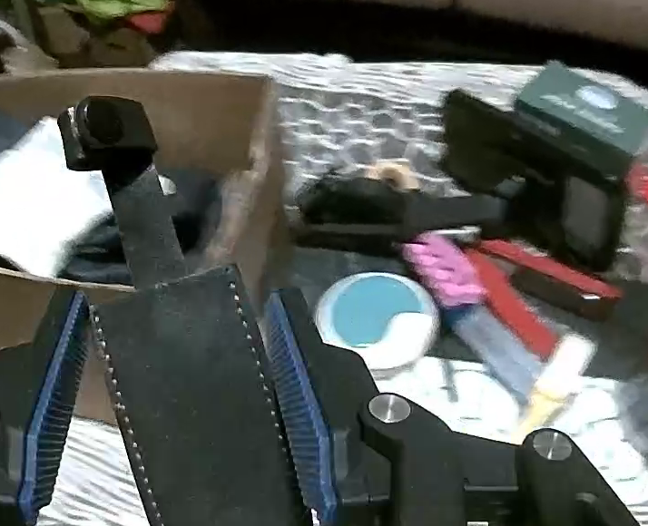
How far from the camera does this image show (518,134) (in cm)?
40.4

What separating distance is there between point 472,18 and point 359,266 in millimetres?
838

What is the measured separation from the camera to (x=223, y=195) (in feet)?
1.236

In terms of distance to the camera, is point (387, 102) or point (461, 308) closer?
point (461, 308)

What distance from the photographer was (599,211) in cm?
36.9

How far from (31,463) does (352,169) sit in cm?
47.5

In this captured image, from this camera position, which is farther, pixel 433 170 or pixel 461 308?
pixel 433 170

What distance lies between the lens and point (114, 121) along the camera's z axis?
0.119 metres

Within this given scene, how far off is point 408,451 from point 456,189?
17.45 inches

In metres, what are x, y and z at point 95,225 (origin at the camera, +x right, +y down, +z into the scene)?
(-0.141, -0.022, 0.328)

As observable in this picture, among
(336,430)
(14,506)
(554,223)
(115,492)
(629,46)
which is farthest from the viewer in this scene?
(629,46)

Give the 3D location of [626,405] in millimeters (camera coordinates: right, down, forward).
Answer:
(214, 105, 340)

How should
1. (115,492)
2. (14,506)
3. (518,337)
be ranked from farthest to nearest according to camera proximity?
1. (518,337)
2. (115,492)
3. (14,506)

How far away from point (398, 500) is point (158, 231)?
3.36 inches

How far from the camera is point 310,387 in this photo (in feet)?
0.301

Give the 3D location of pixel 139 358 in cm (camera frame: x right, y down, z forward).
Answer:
(-3.8, 2.1, 11.4)

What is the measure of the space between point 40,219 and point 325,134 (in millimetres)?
330

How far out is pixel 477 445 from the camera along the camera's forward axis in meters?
0.085

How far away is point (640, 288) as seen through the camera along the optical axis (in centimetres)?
41.0

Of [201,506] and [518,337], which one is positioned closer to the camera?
[201,506]

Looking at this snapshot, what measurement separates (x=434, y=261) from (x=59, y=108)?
1.003 feet

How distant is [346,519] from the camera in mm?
74

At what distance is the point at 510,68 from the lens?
599mm
